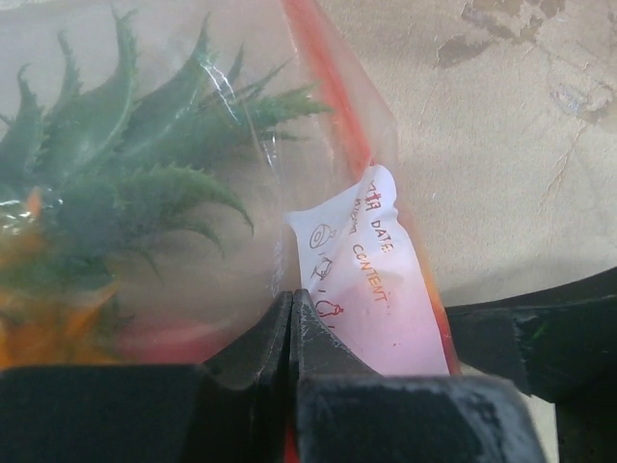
[request] Depth to point (x=2, y=143), please.
A) 14 cm
B) 27 cm
[reply] A)
[request] Looking at this photo, is point (x=59, y=104) farther from the camera than point (x=453, y=204)?
A) Yes
B) No
[reply] B)
[request] What distance separates point (x=2, y=231) from the camera?
A) 14 cm
B) 34 cm
C) 22 cm
[reply] A)
[request] Depth reading at point (x=408, y=333)?
A) 3 cm
B) 7 cm
C) 13 cm
[reply] C)
[request] Is the camera more than 6 cm away from point (x=91, y=375)?
A) Yes
B) No
[reply] B)
